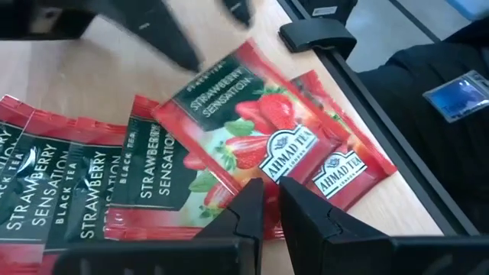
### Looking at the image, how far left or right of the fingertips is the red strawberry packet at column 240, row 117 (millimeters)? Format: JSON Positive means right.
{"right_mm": -13}

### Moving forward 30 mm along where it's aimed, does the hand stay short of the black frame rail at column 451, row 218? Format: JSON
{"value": false}

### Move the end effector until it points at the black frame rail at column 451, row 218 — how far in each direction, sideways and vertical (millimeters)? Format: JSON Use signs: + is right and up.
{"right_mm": 97, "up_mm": -27}

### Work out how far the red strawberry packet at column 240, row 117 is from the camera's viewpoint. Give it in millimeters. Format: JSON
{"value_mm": 122}

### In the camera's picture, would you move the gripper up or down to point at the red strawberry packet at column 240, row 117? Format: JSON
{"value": "up"}

